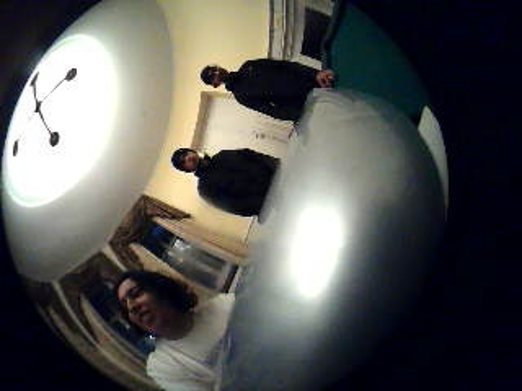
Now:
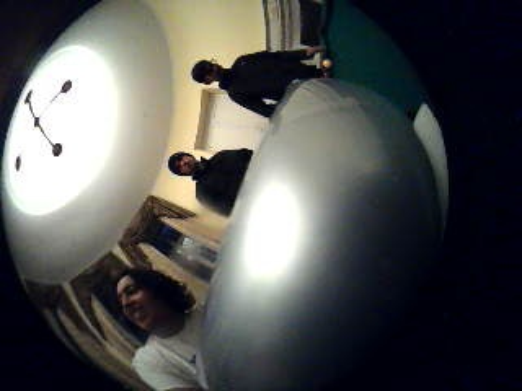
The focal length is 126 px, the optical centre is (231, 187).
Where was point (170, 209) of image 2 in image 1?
[163, 209]
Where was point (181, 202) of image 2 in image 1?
[176, 202]
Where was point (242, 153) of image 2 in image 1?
[242, 154]
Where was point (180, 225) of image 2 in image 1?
[173, 226]
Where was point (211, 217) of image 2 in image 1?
[207, 217]
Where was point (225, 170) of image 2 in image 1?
[230, 166]
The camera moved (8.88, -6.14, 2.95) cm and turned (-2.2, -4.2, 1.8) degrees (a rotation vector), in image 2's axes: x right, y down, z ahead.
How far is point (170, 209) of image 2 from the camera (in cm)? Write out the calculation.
In image 1: (163, 209)
Lens distortion: too large to triangulate
Depth ≈ 255.7 cm
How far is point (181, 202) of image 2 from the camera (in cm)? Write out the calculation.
In image 1: (176, 202)
Lens distortion: small
Without the rotation = (176, 202) rotated by (2.2, 4.2, -1.8) degrees = (187, 198)
Shift in x = 187 − 181 = 6 px, too small to triangulate
Depth ≈ 272.3 cm
